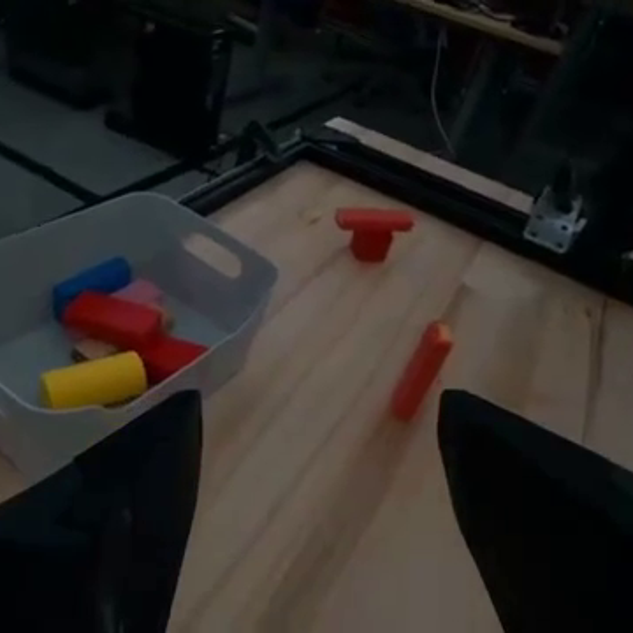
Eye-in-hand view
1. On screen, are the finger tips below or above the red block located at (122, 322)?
Below
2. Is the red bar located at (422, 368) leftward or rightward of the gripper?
Right
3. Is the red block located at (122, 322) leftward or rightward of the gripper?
Left
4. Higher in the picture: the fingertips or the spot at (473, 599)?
The fingertips
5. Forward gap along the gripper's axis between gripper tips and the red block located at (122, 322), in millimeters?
Approximately 266 mm
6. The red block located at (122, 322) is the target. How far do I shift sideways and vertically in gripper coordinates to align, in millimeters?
114 mm left, 77 mm down
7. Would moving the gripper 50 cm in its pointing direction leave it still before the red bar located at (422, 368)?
No
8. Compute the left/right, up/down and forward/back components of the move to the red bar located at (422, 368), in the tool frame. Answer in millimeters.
92 mm right, 109 mm down, 263 mm forward
